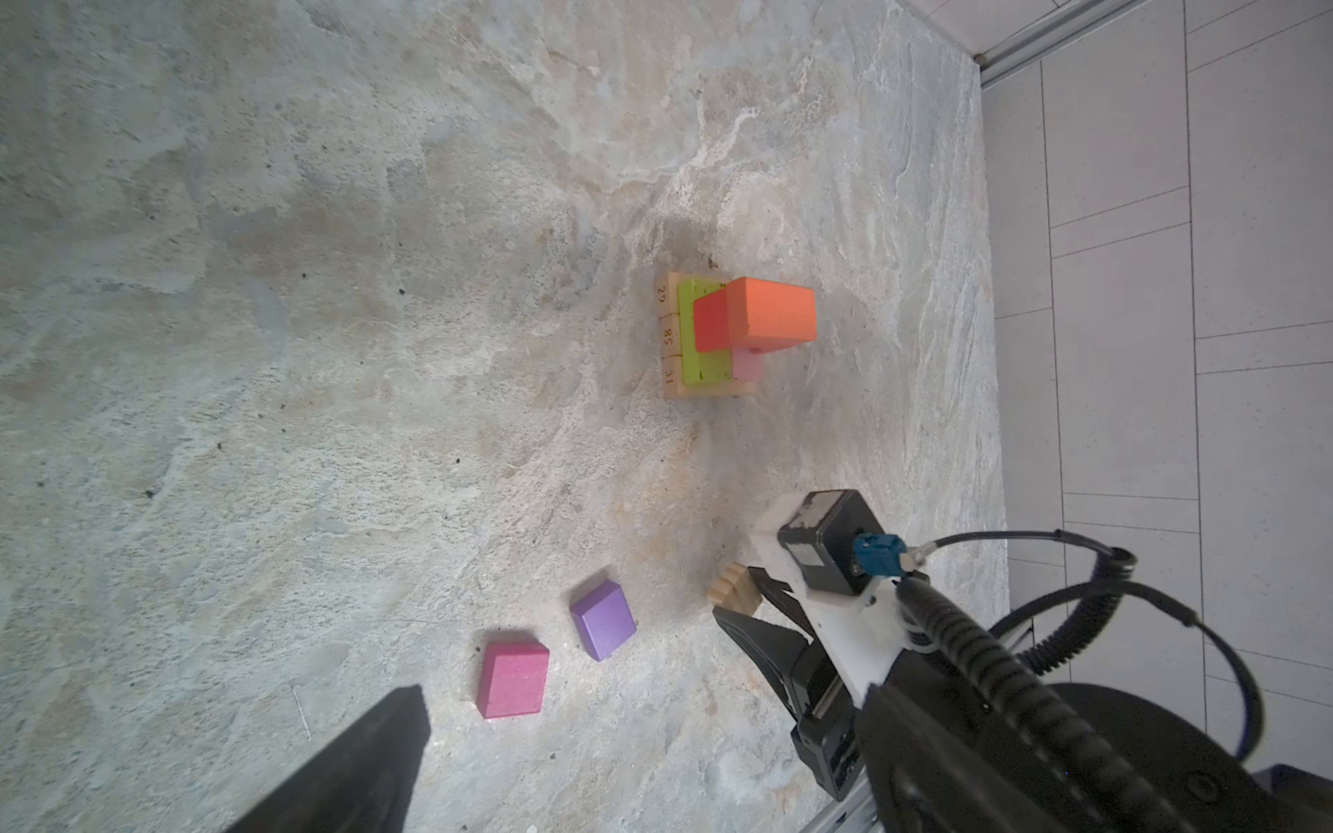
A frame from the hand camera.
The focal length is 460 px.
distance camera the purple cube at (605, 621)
26.8 cm

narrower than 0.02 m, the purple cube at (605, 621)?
nope

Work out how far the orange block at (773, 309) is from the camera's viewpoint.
26.9 cm

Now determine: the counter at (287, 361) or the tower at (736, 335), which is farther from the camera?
the tower

